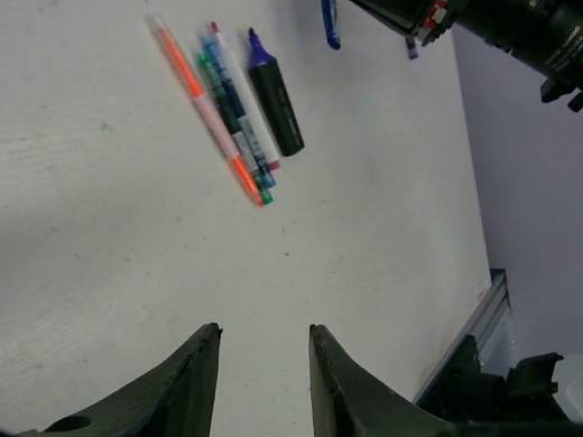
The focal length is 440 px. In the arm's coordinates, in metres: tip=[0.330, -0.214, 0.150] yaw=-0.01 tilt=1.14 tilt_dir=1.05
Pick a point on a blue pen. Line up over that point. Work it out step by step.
Blue pen: at (211, 45)
Where the gripper would land: (92, 310)
Offset right in the image ≈ 0.069 m
Offset up in the image ≈ 0.180 m
Image right, in the arm's axes = (cos(yaw), sin(yaw)) = (cos(-0.01), sin(-0.01)) = (1.000, -0.010)
Image up, in the arm's axes = (-sin(yaw), cos(yaw)) = (0.010, 1.000)
Move = offset right · image right + offset up · image up = 0.069 · (1.000, -0.010) + 0.180 · (0.010, 1.000) = (0.071, 0.179) m
Target = tip + move = (0.330, -0.214) + (0.071, 0.179) = (0.401, -0.035) m
Length of the move = √(0.071² + 0.179²) = 0.193 m
Already lined up (within 0.02 m)? 0.193 ≥ 0.02, so no
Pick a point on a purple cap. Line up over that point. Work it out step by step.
Purple cap: at (260, 56)
Where the gripper would land: (92, 310)
Offset right in the image ≈ 0.111 m
Offset up in the image ≈ 0.186 m
Image right, in the arm's axes = (cos(yaw), sin(yaw)) = (cos(-0.01), sin(-0.01)) = (1.000, -0.010)
Image up, in the arm's axes = (-sin(yaw), cos(yaw)) = (0.010, 1.000)
Move = offset right · image right + offset up · image up = 0.111 · (1.000, -0.010) + 0.186 · (0.010, 1.000) = (0.113, 0.185) m
Target = tip + move = (0.330, -0.214) + (0.113, 0.185) = (0.443, -0.029) m
Length of the move = √(0.113² + 0.185²) = 0.217 m
Already lined up (within 0.02 m)? 0.217 ≥ 0.02, so no
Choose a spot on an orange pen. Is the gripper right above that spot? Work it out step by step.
Orange pen: at (188, 78)
Where the gripper would land: (92, 310)
Offset right in the image ≈ 0.053 m
Offset up in the image ≈ 0.150 m
Image right, in the arm's axes = (cos(yaw), sin(yaw)) = (cos(-0.01), sin(-0.01)) = (1.000, -0.010)
Image up, in the arm's axes = (-sin(yaw), cos(yaw)) = (0.010, 1.000)
Move = offset right · image right + offset up · image up = 0.053 · (1.000, -0.010) + 0.150 · (0.010, 1.000) = (0.054, 0.149) m
Target = tip + move = (0.330, -0.214) + (0.054, 0.149) = (0.384, -0.065) m
Length of the move = √(0.054² + 0.149²) = 0.158 m
Lined up (within 0.02 m)? 0.158 ≥ 0.02, so no
